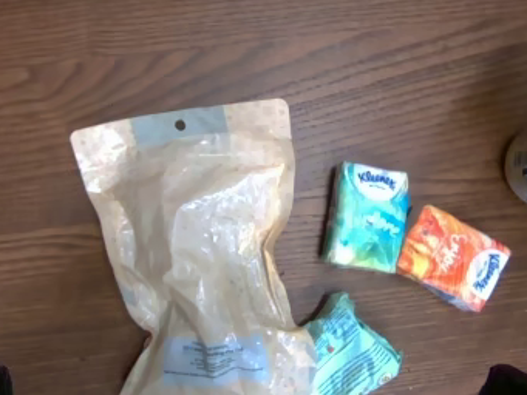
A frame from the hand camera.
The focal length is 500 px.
which direction does the tan translucent plastic pouch @ [200, 261] need to be dragged to reach the teal-green tissue pack @ [367, 215], right or left?
A. right
B. left
-> A
To end up at the orange tissue pack @ [455, 256], should the tan translucent plastic pouch @ [200, 261] be nudged left or right?
A. right
B. left
-> A
Using the crinkled teal foil packet @ [339, 377] as the anchor, say whether the tan translucent plastic pouch @ [200, 261] is right or left of it in the image.
A. left
B. right
-> A
Is the orange tissue pack @ [455, 256] narrow enough to grasp if the fingers open to 3 centimetres?
A. Yes
B. No
-> B
